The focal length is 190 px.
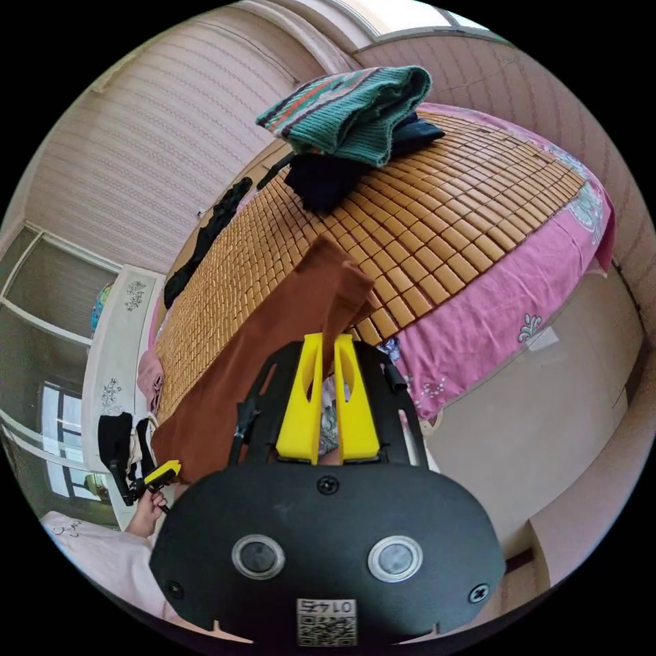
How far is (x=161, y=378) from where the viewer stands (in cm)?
72.5

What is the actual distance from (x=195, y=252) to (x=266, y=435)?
116.8cm

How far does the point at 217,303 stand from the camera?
0.528 metres

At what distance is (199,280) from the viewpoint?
731 millimetres

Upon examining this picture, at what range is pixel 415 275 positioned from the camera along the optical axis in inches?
8.59

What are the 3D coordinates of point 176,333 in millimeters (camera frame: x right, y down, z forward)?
(-733, -9, 749)

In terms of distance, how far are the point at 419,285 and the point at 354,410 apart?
0.636 ft

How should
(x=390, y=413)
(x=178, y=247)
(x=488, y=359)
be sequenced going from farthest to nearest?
(x=178, y=247)
(x=488, y=359)
(x=390, y=413)

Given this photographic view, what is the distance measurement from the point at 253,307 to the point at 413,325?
1.039 ft

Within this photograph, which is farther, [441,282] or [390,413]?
[441,282]

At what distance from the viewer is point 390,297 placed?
0.229 meters

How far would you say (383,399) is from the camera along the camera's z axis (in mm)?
75

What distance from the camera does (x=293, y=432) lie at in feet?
0.209

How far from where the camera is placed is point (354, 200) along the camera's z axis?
0.312 m

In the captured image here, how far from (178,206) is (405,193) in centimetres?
200.9

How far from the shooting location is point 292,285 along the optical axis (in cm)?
29.9

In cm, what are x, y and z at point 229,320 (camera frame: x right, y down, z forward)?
(-24.8, -3.7, 44.0)

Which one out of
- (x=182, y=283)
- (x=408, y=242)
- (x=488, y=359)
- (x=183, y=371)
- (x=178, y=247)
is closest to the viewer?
(x=488, y=359)

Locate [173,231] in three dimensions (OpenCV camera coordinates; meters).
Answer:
(-1.518, -1.010, 1.337)

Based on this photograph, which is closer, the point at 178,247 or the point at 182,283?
the point at 182,283

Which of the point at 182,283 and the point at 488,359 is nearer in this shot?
the point at 488,359

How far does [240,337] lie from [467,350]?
357 mm

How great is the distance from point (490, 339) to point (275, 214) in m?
0.574
